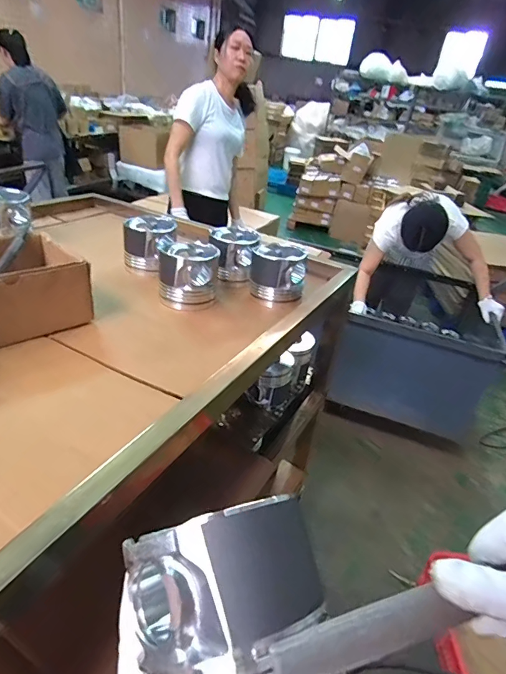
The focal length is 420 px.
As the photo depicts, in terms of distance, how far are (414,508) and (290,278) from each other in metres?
1.441

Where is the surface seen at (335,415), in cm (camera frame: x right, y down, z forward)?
(39.9, 38.1, 201.2)

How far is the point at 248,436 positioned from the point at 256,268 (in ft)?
0.954

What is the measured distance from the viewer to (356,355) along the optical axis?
1.769 metres

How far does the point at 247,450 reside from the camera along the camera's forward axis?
0.692 meters

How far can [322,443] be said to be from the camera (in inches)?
73.06

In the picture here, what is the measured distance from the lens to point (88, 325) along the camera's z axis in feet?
1.980

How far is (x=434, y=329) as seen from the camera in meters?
2.204

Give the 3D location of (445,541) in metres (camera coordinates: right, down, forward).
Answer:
(0.745, 0.789, 1.610)

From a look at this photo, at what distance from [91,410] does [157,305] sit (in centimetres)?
25.6

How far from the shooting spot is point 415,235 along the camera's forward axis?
161.6cm

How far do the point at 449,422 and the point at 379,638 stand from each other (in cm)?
183.8

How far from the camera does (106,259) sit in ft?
2.638

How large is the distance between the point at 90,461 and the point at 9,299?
255 millimetres

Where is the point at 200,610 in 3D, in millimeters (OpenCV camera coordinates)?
(-22, 115, 176)

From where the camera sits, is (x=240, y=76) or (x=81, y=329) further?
(x=240, y=76)

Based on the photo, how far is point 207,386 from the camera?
0.491m

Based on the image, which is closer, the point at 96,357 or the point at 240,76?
the point at 96,357

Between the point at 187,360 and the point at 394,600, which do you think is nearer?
the point at 394,600

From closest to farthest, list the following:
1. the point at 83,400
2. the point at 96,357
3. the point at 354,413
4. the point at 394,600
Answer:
the point at 394,600 → the point at 83,400 → the point at 96,357 → the point at 354,413

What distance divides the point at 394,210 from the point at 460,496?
1.276m

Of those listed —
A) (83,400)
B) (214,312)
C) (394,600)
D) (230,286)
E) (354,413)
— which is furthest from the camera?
(354,413)

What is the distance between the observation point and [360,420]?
204.4 centimetres
